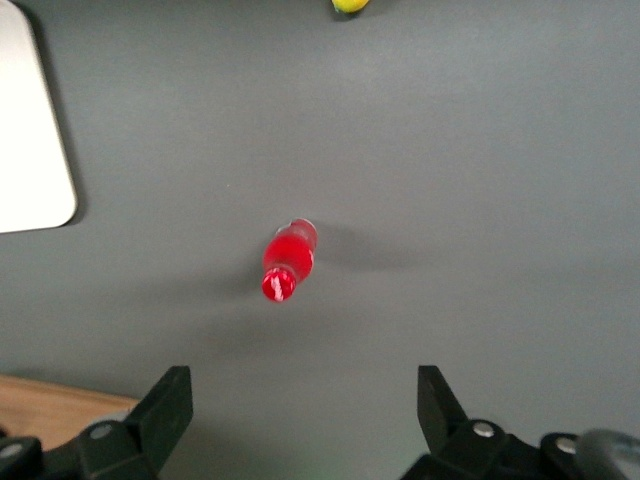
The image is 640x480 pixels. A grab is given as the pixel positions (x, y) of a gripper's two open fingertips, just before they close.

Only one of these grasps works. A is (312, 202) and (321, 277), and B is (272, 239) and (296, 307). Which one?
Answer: B

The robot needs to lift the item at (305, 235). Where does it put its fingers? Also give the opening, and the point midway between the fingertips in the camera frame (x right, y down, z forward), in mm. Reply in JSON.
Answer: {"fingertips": [[246, 270], [317, 268]], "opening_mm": 63, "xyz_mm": [-38, 26, 343]}

